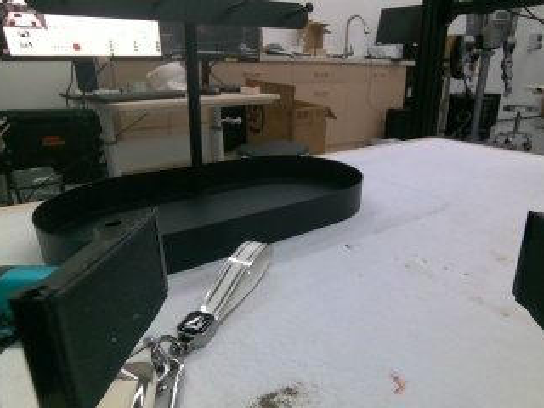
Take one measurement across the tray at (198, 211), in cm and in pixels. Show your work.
Physical span ≈ 26.0 cm
Edges: (37, 241), (361, 192)
Apparent span = √((361 - 37)² + (241 - 192)²) = 328 px
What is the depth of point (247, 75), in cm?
251.2
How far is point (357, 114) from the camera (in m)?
3.295
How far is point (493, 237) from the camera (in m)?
0.318
